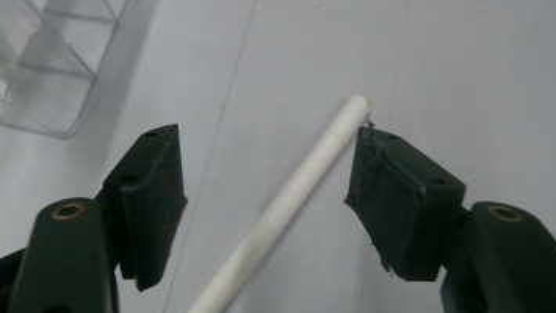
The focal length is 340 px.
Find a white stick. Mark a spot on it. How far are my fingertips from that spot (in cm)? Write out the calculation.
Where the fingertips would meet: pixel (259, 169), depth ≈ 10.8 cm
White stick: pixel (281, 215), depth ≈ 16.8 cm
Forward = object depth − fingertip depth = 16.8 − 10.8 = 6.0 cm
Right of the fingertips ≈ 1.3 cm
Down from the fingertips ≈ 2.0 cm
Distance = √(forward² + right² + down²) = √(6.0² + 1.3² + 2.0²) = 6.5 cm
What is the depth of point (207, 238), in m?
0.177
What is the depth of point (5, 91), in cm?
15.2
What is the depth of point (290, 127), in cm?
19.0
